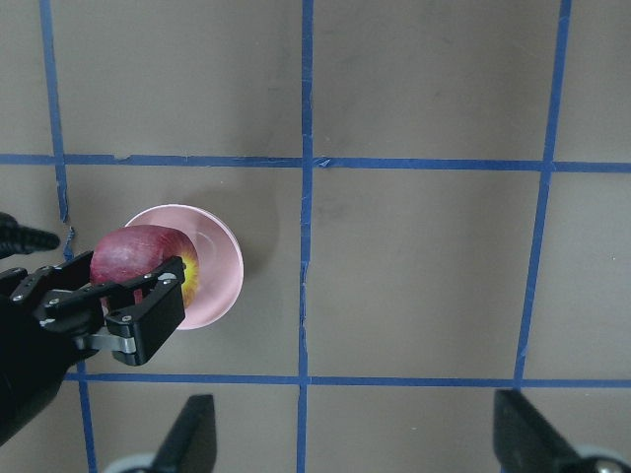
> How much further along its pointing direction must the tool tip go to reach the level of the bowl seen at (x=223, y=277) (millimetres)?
291 mm
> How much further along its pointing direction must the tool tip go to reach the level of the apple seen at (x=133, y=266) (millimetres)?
162 mm
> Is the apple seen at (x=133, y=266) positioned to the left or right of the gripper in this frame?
Left
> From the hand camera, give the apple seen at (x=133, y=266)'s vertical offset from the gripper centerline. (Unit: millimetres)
Up 21 mm
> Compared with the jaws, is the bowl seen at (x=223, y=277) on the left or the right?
Left
